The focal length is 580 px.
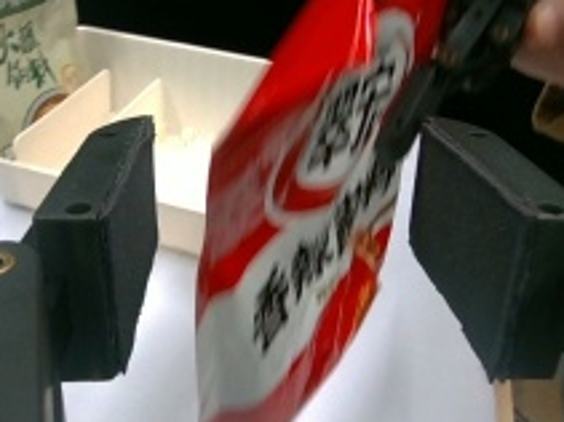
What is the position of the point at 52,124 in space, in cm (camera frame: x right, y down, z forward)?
(-17.3, -6.5, 42.3)

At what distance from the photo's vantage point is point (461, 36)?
9.15 inches

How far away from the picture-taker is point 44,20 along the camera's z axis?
0.426 metres

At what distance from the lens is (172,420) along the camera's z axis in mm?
305

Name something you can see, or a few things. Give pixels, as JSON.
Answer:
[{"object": "red bag", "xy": [303, 201]}]

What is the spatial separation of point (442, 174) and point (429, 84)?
0.142 m

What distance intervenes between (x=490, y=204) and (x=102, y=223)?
2.14 inches

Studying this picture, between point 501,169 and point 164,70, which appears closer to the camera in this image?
point 501,169

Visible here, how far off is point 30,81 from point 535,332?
1.390 ft

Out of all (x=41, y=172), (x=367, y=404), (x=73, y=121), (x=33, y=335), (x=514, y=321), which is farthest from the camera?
(x=73, y=121)

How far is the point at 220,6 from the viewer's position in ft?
3.352

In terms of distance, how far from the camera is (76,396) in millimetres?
311

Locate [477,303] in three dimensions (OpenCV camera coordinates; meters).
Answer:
(0.029, 0.014, 0.089)

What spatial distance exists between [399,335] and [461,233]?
28.8 cm

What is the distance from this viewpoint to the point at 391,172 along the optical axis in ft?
0.771

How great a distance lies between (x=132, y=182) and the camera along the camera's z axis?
3.53 inches

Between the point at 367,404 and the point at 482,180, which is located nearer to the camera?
the point at 482,180

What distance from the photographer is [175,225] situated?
37.8cm
